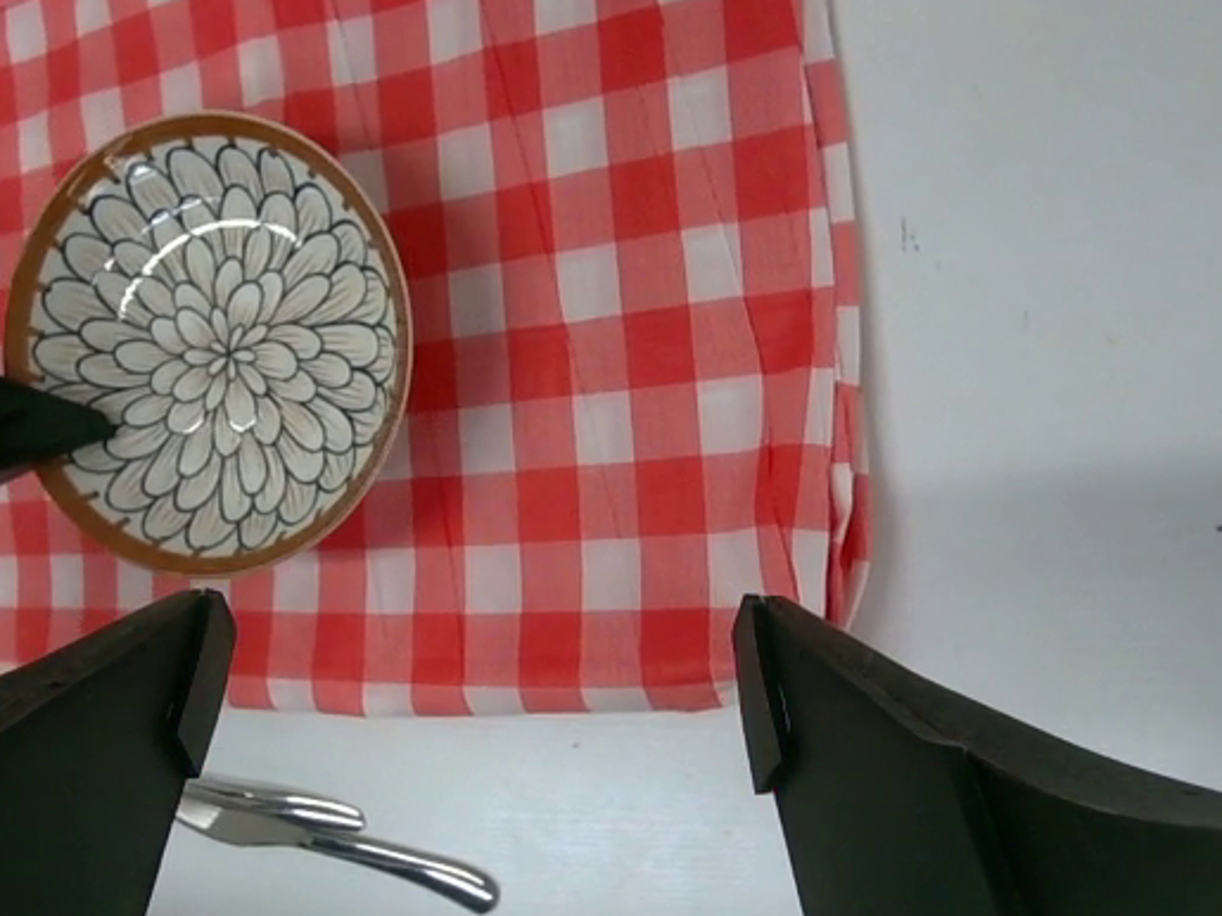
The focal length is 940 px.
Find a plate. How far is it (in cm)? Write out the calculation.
Location: (205, 293)
Endpoints: (144, 127), (278, 558)
Apparent size = √((278 - 144)² + (558 - 127)²) = 451 px
Physical size ≈ 20.5 cm
Distance from the camera = focal length · physical size / apparent size = 940 · 20.5 / 451 = 42.7 cm
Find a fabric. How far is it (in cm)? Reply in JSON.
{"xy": [601, 157], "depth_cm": 40.3}
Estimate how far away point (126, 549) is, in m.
0.433
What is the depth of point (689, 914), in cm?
41.2
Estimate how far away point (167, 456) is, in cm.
44.5
